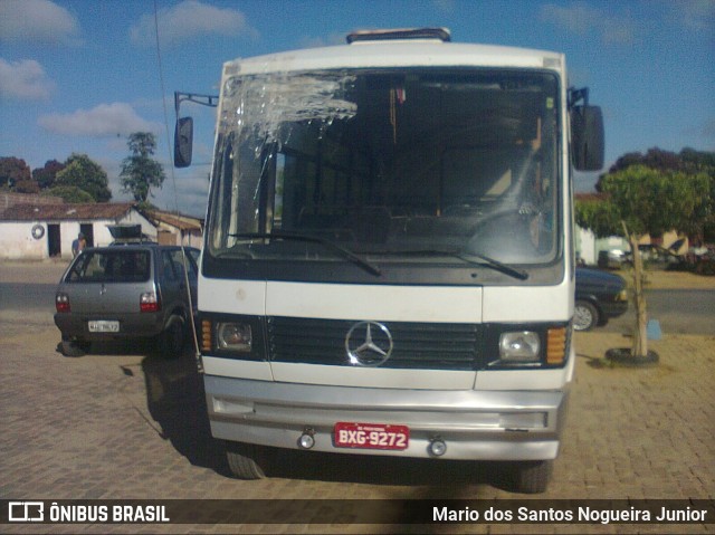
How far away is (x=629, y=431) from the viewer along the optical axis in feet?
23.2

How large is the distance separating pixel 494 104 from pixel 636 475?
3023 millimetres

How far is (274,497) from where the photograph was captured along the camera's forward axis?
525 cm

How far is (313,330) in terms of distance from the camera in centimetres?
469

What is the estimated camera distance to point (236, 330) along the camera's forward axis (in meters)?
4.89

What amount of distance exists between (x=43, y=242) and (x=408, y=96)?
45.0 meters

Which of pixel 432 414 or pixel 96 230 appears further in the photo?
pixel 96 230

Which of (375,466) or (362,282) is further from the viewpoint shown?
(375,466)

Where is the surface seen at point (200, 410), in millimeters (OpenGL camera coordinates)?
(-1622, -1477, -7824)

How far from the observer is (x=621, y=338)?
13008 millimetres

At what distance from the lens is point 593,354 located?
1133 cm

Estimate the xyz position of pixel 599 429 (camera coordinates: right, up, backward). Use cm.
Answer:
(228, -153, -715)

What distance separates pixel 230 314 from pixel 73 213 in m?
44.2

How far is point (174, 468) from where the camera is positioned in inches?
233

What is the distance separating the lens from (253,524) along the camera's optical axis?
15.5ft

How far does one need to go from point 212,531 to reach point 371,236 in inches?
81.1

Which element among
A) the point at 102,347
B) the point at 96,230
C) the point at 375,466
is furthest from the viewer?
the point at 96,230

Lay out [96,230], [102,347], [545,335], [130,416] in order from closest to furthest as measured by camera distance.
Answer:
[545,335]
[130,416]
[102,347]
[96,230]

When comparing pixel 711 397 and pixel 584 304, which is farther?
pixel 584 304

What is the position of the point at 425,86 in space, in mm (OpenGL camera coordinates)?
(447, 1198, -5012)

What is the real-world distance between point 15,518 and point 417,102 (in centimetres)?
375

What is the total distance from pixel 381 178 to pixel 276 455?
2.51 metres

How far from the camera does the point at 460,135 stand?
16.4 ft
